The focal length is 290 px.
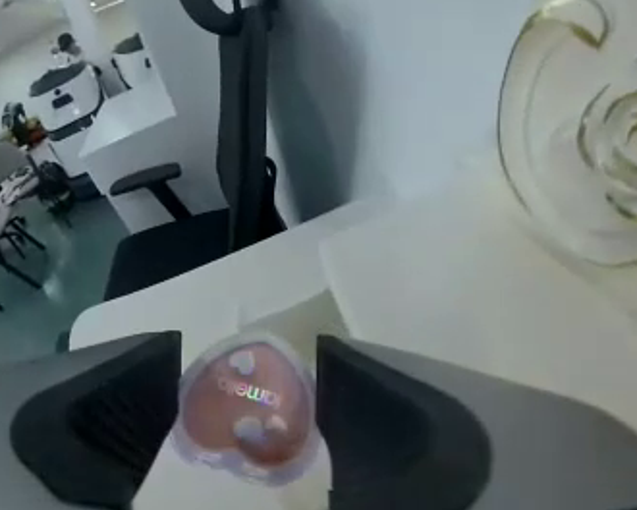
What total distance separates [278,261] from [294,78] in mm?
365

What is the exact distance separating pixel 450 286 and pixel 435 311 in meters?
0.02

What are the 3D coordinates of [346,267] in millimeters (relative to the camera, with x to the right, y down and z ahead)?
(19, 9, 205)

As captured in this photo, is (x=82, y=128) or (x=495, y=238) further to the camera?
(x=82, y=128)

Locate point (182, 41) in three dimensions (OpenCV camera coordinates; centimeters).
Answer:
(-38.9, -63.8, 66.0)

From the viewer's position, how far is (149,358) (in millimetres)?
75

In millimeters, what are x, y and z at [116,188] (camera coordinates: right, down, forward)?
(-637, -196, 766)

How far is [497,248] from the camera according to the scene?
196 mm

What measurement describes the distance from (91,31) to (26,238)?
1975 mm

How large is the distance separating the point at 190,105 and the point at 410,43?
809 millimetres

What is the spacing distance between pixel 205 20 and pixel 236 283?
0.32 m

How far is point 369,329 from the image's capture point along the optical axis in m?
0.18

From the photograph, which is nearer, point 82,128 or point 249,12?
point 249,12

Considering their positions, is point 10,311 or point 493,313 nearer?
point 493,313

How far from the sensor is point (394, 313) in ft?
0.59

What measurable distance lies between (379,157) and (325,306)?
24.2 centimetres

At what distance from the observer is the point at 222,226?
0.88 meters

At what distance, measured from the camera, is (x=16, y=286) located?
4.814 feet

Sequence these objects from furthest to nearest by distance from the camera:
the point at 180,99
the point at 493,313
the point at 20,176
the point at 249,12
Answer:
the point at 20,176, the point at 180,99, the point at 249,12, the point at 493,313

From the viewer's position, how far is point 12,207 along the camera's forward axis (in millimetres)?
1301

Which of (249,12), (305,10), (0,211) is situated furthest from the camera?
(0,211)

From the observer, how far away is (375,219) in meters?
0.23

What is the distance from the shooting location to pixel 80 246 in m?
1.66
